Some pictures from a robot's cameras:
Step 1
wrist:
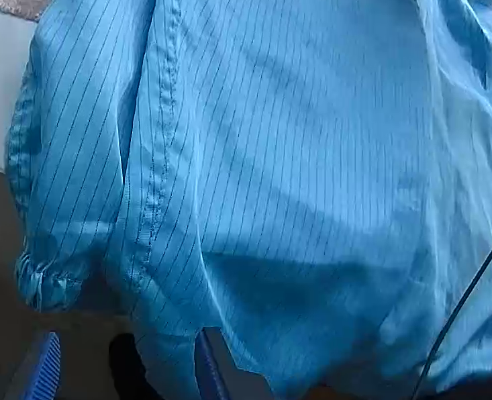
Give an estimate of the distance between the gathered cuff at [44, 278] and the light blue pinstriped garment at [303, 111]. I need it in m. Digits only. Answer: 0.153
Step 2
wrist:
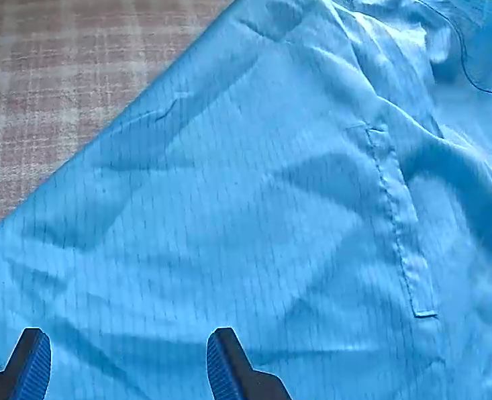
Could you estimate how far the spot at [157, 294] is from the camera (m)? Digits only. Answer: 0.230
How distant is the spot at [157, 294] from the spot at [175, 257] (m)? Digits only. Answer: 0.026
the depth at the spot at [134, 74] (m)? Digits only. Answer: 0.301
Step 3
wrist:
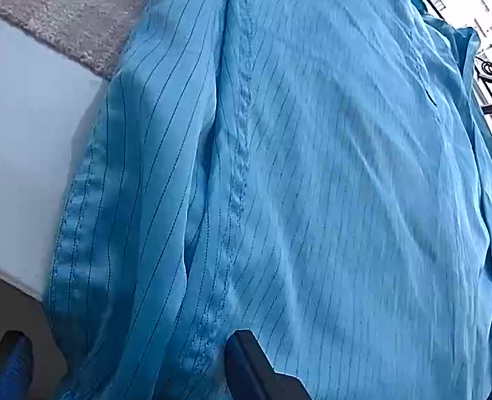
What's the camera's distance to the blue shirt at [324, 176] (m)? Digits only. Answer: 0.193
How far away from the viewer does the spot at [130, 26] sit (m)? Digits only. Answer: 0.195
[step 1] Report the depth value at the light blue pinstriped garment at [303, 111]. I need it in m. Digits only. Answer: 0.217
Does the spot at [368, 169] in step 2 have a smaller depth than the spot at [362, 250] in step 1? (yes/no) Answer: No
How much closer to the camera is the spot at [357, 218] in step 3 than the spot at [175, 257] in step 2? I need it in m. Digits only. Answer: 0.047
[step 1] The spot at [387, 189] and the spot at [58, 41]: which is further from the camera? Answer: spot at [387, 189]
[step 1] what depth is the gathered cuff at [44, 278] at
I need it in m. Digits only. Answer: 0.135
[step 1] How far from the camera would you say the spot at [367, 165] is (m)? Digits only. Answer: 0.235
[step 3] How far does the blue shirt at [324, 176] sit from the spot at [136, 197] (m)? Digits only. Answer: 0.099
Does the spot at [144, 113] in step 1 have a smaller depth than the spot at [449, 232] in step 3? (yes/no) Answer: Yes
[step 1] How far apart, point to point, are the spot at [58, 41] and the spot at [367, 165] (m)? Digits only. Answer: 0.176
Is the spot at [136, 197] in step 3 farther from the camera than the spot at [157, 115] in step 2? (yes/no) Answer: No
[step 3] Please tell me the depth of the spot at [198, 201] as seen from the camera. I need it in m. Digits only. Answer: 0.137
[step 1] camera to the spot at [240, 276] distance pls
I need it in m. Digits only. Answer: 0.178
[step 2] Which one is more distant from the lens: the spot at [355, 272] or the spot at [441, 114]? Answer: spot at [441, 114]
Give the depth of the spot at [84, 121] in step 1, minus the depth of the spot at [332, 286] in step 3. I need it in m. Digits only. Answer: -0.031
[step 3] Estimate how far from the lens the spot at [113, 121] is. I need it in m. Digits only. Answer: 0.135
